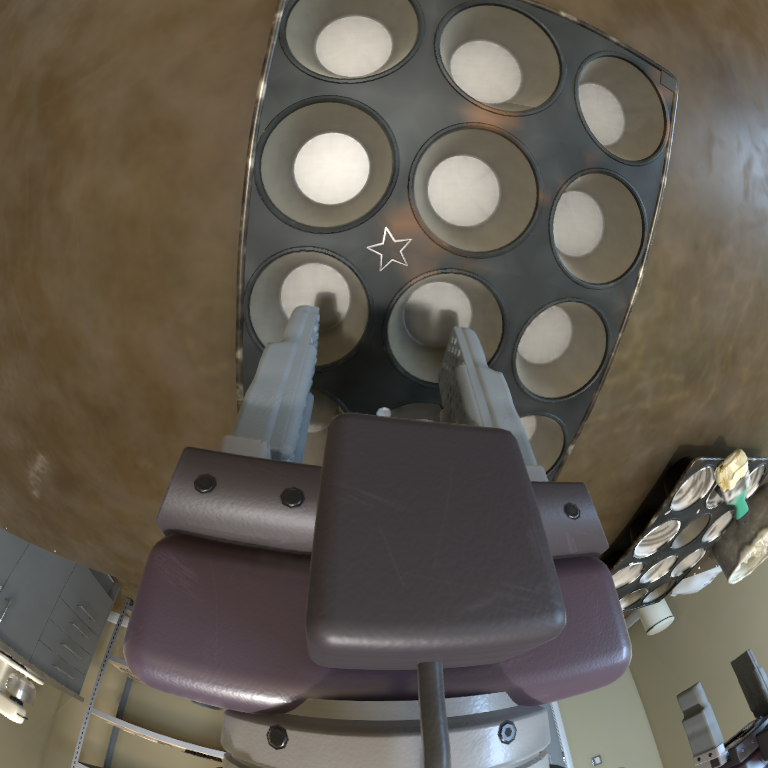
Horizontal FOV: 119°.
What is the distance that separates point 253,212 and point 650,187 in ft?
0.657

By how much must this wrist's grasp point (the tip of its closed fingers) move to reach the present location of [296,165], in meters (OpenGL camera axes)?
(-0.043, 0.093, -0.003)

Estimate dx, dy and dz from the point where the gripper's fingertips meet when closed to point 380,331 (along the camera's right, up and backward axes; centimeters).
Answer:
(-0.1, 0.8, -1.9)

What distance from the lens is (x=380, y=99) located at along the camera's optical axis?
4.91 inches

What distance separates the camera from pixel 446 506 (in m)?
0.046

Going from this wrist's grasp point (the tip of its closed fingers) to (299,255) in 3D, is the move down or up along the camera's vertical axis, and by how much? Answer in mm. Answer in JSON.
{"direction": "up", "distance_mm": 43}

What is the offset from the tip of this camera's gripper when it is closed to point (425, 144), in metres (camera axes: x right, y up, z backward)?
(0.018, 0.085, 0.023)

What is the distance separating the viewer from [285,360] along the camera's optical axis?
0.113 meters

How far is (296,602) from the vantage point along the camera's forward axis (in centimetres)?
5.1

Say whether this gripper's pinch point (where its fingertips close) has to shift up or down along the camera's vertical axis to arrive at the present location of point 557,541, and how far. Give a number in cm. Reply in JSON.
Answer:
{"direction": "down", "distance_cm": 5.0}

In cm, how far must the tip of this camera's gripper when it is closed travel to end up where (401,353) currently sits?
3.7

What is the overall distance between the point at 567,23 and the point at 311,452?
283mm

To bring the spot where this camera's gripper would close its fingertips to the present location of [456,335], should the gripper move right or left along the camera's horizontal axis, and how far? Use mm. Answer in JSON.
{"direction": "right", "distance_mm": 30}

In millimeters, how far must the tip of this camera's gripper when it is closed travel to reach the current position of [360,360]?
29

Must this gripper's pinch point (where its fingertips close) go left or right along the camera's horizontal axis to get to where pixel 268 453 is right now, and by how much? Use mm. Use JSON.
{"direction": "left", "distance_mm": 27}

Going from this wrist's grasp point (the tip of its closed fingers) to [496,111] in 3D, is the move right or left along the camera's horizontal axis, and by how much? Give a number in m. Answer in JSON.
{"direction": "right", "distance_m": 0.050}

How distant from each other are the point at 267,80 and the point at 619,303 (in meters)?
0.207

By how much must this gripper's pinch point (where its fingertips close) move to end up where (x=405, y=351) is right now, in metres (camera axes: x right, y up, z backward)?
(0.012, 0.000, -0.040)

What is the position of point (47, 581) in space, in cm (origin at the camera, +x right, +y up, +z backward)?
(-167.4, -98.3, -110.5)

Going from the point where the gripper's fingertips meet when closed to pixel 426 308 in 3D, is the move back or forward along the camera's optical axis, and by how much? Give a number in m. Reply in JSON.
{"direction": "forward", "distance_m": 0.043}
